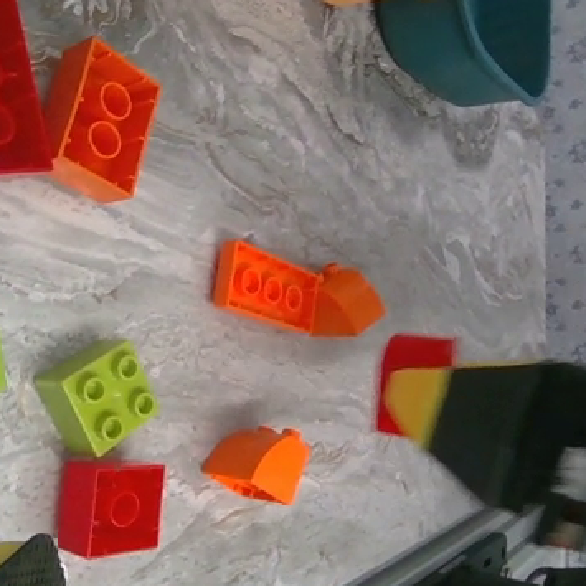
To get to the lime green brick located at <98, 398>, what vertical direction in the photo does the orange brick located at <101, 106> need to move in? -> down
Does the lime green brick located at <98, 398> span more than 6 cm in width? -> nope
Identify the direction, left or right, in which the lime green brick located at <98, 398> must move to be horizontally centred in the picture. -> right
